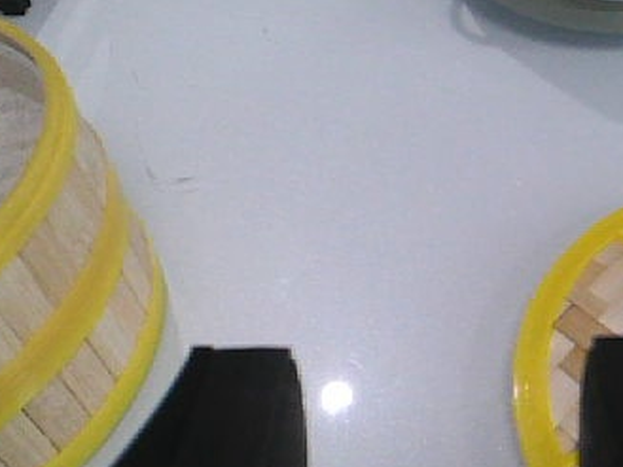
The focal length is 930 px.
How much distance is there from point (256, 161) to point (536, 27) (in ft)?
0.636

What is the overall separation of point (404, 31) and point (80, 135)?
257mm

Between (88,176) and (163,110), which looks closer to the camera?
(88,176)

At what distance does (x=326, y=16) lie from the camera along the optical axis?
613mm

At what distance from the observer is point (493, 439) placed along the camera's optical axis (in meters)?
0.395

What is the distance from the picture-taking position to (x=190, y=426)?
0.296 feet

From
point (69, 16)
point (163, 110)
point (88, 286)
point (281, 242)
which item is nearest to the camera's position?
point (88, 286)

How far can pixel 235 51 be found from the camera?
0.607m

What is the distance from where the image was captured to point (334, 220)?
1.619ft

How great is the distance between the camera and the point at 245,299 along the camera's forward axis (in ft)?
1.546

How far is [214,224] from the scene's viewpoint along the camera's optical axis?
1.670ft

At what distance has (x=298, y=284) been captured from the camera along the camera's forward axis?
0.470m

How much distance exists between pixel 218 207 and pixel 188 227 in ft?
0.065

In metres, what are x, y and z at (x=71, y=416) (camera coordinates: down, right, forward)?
(0.075, -0.098, 0.411)

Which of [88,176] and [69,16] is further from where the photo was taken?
[69,16]

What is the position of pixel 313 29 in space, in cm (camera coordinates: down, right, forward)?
(-13.4, 0.1, 60.6)

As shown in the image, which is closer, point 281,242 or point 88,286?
point 88,286

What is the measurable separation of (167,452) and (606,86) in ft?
1.567

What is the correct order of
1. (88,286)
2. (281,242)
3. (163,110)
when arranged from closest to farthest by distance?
(88,286)
(281,242)
(163,110)

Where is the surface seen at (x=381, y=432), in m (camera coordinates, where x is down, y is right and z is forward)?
(0.085, 0.031, 0.409)

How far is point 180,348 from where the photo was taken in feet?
1.515

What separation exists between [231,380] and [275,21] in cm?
54.7

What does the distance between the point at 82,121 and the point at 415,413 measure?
19.1cm
